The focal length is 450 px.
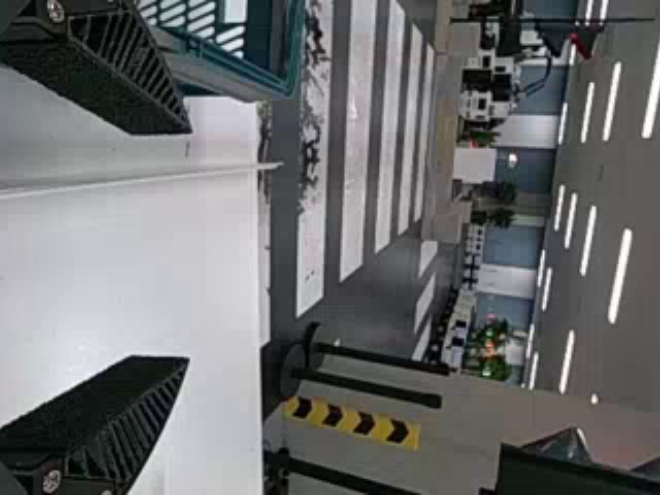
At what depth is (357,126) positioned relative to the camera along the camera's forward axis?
3.301m

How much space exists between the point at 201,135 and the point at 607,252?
735.9 centimetres

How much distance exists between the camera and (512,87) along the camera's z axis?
880.1cm

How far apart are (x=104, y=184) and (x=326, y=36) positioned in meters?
2.535

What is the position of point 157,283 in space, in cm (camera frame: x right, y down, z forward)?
(-17.0, 3.6, 45.0)

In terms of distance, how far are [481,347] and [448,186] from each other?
4687 mm

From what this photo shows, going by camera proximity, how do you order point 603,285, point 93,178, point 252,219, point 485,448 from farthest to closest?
point 603,285 > point 485,448 > point 252,219 > point 93,178

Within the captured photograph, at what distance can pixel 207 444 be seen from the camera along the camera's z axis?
563mm

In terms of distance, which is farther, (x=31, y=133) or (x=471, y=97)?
(x=471, y=97)

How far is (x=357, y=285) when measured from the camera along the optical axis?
12.505 ft

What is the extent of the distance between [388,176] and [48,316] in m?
4.122

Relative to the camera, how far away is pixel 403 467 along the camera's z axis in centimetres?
240.5

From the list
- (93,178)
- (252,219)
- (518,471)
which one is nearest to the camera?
(93,178)

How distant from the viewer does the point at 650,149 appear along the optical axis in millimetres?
5075

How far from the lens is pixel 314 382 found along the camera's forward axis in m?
2.771

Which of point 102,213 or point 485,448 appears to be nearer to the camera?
point 102,213

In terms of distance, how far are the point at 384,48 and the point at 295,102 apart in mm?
1765

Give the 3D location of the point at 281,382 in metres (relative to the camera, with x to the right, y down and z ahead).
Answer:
(-0.267, 0.756, 2.512)

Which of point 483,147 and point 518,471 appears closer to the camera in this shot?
point 518,471

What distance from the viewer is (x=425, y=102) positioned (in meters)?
5.693

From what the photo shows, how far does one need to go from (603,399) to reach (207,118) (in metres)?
6.685

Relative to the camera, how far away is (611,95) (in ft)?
24.146

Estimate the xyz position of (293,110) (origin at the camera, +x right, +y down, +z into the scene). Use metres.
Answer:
(-0.183, -0.708, 2.308)
